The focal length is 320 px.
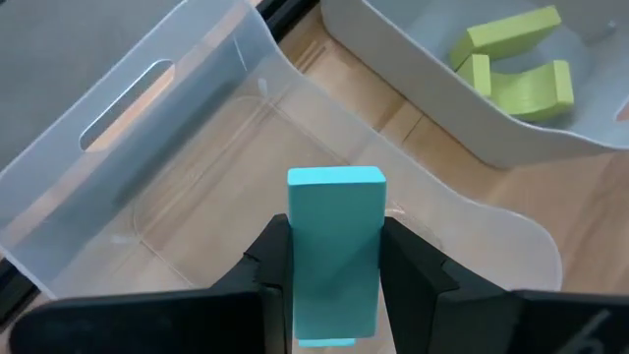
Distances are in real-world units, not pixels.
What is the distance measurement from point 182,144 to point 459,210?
0.181 m

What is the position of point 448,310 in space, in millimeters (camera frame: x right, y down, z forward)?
(25, 25, 61)

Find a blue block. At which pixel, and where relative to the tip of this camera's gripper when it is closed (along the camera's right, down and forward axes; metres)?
(334, 250), offset (-0.005, 0.002, -0.013)

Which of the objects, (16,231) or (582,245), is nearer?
(16,231)

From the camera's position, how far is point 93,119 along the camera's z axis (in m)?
0.137

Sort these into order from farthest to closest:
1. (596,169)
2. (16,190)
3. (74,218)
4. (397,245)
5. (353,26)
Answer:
(596,169)
(353,26)
(74,218)
(16,190)
(397,245)

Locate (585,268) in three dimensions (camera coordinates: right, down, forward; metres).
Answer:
(0.166, 0.055, 0.194)

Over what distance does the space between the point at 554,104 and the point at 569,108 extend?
1.1 centimetres

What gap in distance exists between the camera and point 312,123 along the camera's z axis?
20.6 centimetres

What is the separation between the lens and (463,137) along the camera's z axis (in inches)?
7.88

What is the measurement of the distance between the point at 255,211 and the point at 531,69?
209 millimetres

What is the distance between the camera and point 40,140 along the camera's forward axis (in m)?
0.124

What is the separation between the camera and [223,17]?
0.491 ft

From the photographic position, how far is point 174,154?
20.1 cm

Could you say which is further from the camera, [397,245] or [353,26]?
[353,26]

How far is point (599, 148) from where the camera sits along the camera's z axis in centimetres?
13.7

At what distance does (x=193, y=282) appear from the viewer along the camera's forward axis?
0.619 feet

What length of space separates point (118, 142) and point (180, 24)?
6.4cm
